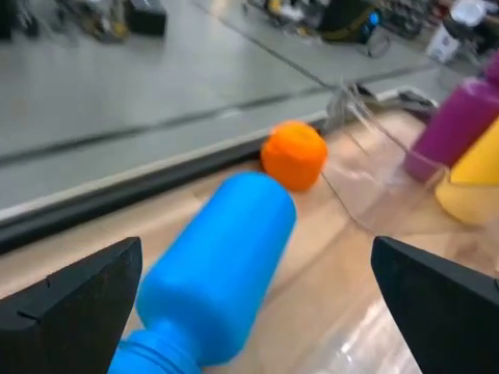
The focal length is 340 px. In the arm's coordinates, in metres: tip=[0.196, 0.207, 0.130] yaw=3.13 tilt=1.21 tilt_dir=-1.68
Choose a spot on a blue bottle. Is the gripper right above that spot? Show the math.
Blue bottle: at (221, 259)
Going straight down, the gripper lands at: (202, 366)
Offset right in the image ≈ 0.004 m
Offset up in the image ≈ 0.055 m
Image right, in the arm's axes = (cos(yaw), sin(yaw)) = (cos(3.13), sin(3.13)) = (-1.000, 0.012)
Image up, in the arm's axes = (-sin(yaw), cos(yaw)) = (-0.012, -1.000)
Move = offset right × image right + offset up × image up = 0.004 × (-1.000, 0.012) + 0.055 × (-0.012, -1.000) = (-0.005, -0.055) m
New position = tip + move = (0.196, 0.207) + (-0.005, -0.055) = (0.191, 0.152) m
Length of the move = √((-0.005)² + (-0.055)²) = 0.055 m
Lined up (within 0.02 m)? 0.055 ≥ 0.02, so no
